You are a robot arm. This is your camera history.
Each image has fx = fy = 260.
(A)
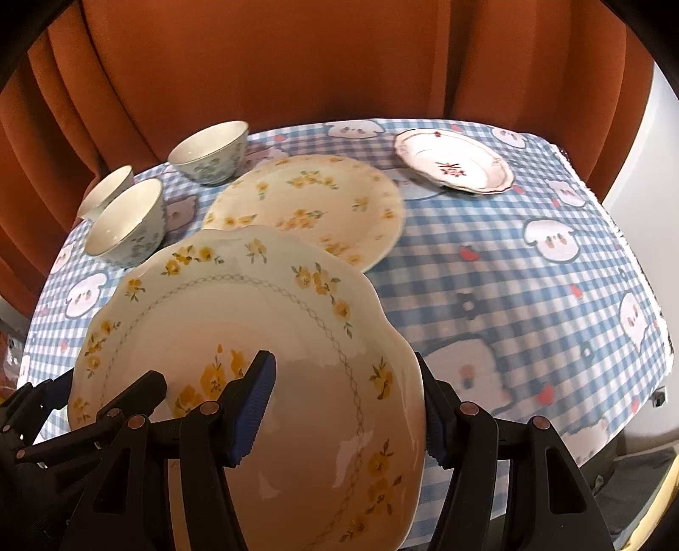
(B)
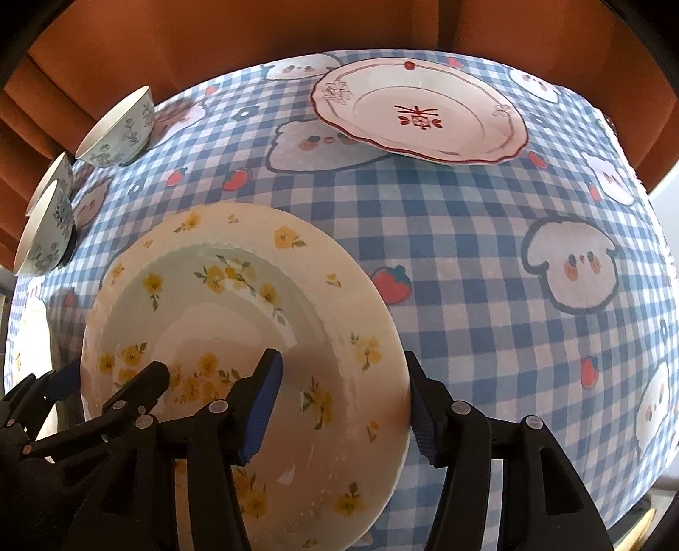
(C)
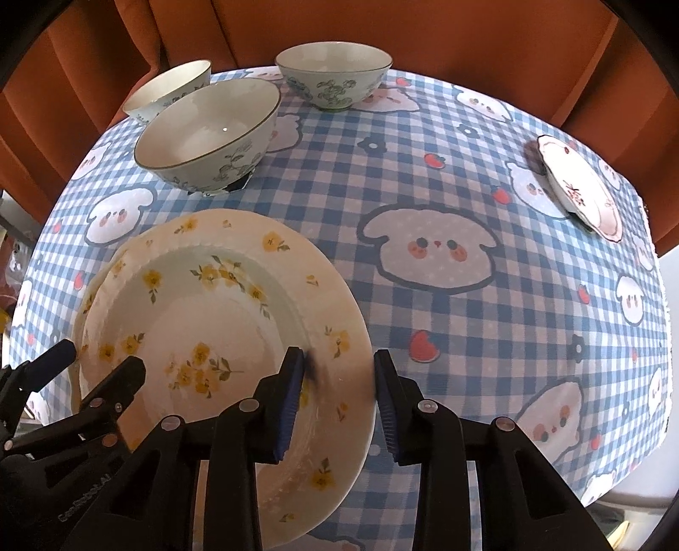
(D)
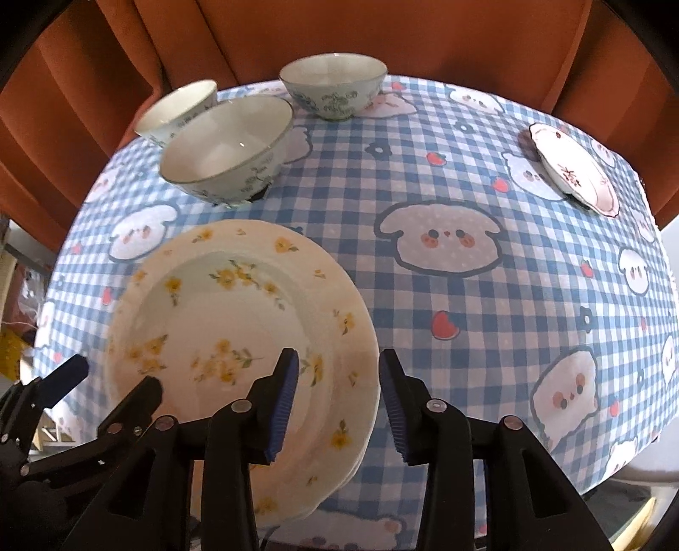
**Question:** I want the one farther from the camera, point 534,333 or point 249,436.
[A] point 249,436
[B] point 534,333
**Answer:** [B] point 534,333

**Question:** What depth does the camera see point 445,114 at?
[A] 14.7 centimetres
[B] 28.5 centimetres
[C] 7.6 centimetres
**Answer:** [B] 28.5 centimetres

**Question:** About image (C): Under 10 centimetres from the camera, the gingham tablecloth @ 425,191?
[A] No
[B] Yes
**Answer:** [A] No

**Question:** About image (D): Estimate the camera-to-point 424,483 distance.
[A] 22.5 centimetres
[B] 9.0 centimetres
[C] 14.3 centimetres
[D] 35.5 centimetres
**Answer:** [C] 14.3 centimetres

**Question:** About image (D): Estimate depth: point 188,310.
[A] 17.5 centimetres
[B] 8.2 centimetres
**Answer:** [A] 17.5 centimetres

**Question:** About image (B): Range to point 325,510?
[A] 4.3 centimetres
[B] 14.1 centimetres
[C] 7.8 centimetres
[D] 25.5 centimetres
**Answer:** [C] 7.8 centimetres

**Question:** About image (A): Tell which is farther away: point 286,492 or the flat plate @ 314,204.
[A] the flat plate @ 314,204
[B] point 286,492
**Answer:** [A] the flat plate @ 314,204

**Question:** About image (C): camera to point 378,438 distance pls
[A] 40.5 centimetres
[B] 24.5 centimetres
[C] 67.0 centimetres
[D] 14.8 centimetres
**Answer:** [D] 14.8 centimetres

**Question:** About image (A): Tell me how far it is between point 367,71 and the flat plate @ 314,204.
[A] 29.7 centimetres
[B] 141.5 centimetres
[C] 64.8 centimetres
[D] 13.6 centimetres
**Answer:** [A] 29.7 centimetres

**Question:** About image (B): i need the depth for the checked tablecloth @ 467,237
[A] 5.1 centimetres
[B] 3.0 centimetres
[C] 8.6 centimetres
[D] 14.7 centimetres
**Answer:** [D] 14.7 centimetres

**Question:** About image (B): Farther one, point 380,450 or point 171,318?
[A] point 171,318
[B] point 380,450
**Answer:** [A] point 171,318

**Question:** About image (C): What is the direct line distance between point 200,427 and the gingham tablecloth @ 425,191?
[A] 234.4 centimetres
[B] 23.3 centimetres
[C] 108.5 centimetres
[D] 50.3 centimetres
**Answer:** [B] 23.3 centimetres

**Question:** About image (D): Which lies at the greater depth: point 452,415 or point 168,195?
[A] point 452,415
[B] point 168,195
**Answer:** [B] point 168,195

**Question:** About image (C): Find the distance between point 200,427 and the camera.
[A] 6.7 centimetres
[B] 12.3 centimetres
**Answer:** [A] 6.7 centimetres

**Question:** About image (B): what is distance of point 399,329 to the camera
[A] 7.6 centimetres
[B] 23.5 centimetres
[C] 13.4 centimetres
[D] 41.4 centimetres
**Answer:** [C] 13.4 centimetres

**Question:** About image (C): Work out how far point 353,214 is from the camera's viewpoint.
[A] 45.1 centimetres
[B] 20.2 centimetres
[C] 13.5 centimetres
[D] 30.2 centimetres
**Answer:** [B] 20.2 centimetres

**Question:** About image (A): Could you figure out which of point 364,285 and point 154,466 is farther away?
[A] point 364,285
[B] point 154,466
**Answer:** [A] point 364,285

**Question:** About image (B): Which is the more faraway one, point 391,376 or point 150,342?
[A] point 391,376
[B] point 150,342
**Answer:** [B] point 150,342

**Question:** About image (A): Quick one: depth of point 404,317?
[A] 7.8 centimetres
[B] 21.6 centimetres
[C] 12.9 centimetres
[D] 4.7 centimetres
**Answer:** [B] 21.6 centimetres

